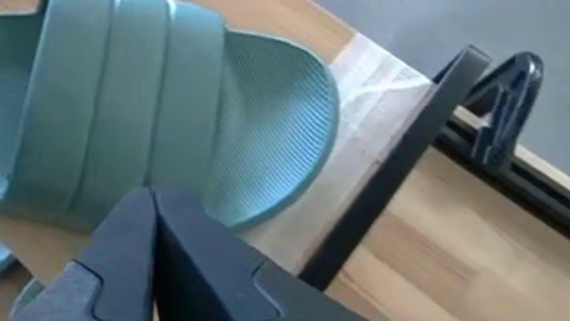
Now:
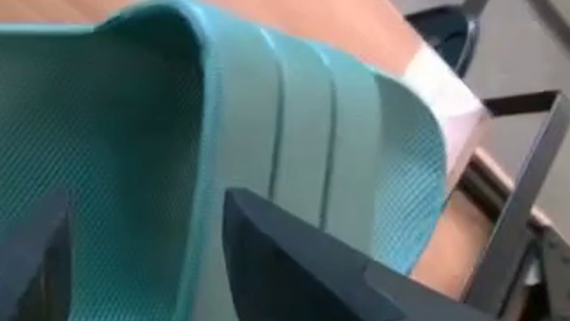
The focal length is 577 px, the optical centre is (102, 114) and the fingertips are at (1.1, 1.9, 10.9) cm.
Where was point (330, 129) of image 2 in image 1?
[164, 50]
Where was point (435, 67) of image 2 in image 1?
[372, 52]
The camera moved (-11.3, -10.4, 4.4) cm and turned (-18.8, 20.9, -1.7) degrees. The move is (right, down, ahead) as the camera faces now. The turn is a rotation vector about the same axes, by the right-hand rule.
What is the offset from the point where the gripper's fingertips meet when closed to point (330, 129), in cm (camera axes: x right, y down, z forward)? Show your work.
Same point in image 1: (164, 50)
Lens distortion: small
Corrected for the turn = (164, 50) rotated by (18.8, -20.9, 1.7) degrees = (-51, -165)
Shift in x = -51 - 330 = -381 px
Pixels from centre = -51 - 102 = -153 px
Depth = (focal length · move right - pixels from centre · move ahead) / shift = (577 · (-11.3) - (-153) · 4.4) / (-381) = (-6520.1 - (-673.2)) / (-381) = -5846.9 / (-381) = 15.3 cm
Right of the camera = (x - centre x) · depth / focal length = (330 - 102) · 15.3 / 577 = 6.0 cm
Down from the camera = (y - centre y) · depth / focal length = (129 - 114) · 15.3 / 577 = 0.4 cm
From the fingertips = (right, down, depth) - fingertips = (6.0, 0.4, 15.3) - (1.1, 1.9, 10.9) = (4.9, -1.5, 4.4) cm
Between the fingers? no
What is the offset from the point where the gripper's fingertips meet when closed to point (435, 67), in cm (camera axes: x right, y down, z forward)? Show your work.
Same point in image 1: (372, 52)
Lens distortion: small
Corrected for the turn = (372, 52) rotated by (18.8, -20.9, 1.7) degrees = (159, -134)
Shift in x = 159 - 435 = -276 px
Pixels from centre = 159 - 102 = 57 px
Depth = (focal length · move right - pixels from centre · move ahead) / shift = (577 · (-11.3) - 57 · 4.4) / (-276) = (-6520.1 - 250.8) / (-276) = -6770.9 / (-276) = 24.5 cm
Right of the camera = (x - centre x) · depth / focal length = (435 - 102) · 24.5 / 577 = 14.1 cm
Down from the camera = (y - centre y) · depth / focal length = (67 - 114) · 24.5 / 577 = -2.0 cm
From the fingertips = (right, down, depth) - fingertips = (14.1, -2.0, 24.5) - (1.1, 1.9, 10.9) = (13.0, -3.9, 13.6) cm
Between the fingers? no
